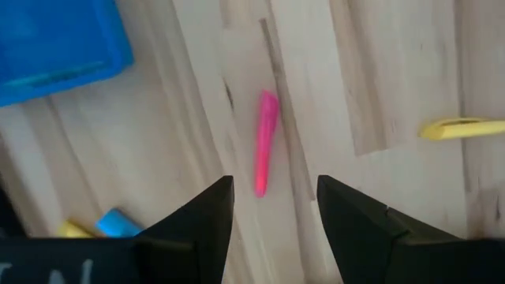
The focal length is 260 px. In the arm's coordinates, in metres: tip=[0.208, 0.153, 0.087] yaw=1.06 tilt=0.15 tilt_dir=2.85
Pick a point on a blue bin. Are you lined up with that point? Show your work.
Blue bin: at (54, 43)
Where the gripper would land: (271, 142)
Error right in the image ≈ -0.163 m
Error up in the image ≈ 0.077 m
Image right, in the arm's axes = (cos(yaw), sin(yaw)) = (cos(1.06), sin(1.06)) = (0.489, 0.872)
Image up, in the arm's axes = (-sin(yaw), cos(yaw)) = (-0.872, 0.489)
Move = error right × image right + error up × image up = -0.163 × (0.489, 0.872) + 0.077 × (-0.872, 0.489) = (-0.147, -0.104) m
Target = tip + move = (0.208, 0.153) + (-0.147, -0.104) = (0.061, 0.049) m
Distance to move = √((-0.147)² + (-0.104)²) = 0.180 m
Lined up (within 0.02 m)? 0.180 ≥ 0.02, so no
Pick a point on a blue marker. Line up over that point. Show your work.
Blue marker: at (118, 223)
Where the gripper would land: (271, 142)
Error right in the image ≈ -0.127 m
Error up in the image ≈ -0.066 m
Image right, in the arm's axes = (cos(yaw), sin(yaw)) = (cos(1.06), sin(1.06)) = (0.489, 0.872)
Image up, in the arm's axes = (-sin(yaw), cos(yaw)) = (-0.872, 0.489)
Move = error right × image right + error up × image up = -0.127 × (0.489, 0.872) + (-0.066) × (-0.872, 0.489) = (-0.005, -0.143) m
Target = tip + move = (0.208, 0.153) + (-0.005, -0.143) = (0.203, 0.010) m
Distance to move = √((-0.005)² + (-0.143)²) = 0.143 m
Lined up to begin with (within 0.02 m)? 0.143 ≥ 0.02, so no
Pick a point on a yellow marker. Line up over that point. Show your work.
Yellow marker: at (465, 128)
Where the gripper would land: (271, 142)
Error right in the image ≈ 0.159 m
Error up in the image ≈ 0.010 m
Image right, in the arm's axes = (cos(yaw), sin(yaw)) = (cos(1.06), sin(1.06)) = (0.489, 0.872)
Image up, in the arm's axes = (-sin(yaw), cos(yaw)) = (-0.872, 0.489)
Move = error right × image right + error up × image up = 0.159 × (0.489, 0.872) + 0.010 × (-0.872, 0.489) = (0.069, 0.144) m
Target = tip + move = (0.208, 0.153) + (0.069, 0.144) = (0.277, 0.297) m
Distance to move = √(0.069² + 0.144²) = 0.160 m
Lined up to begin with (within 0.02 m)? 0.160 ≥ 0.02, so no
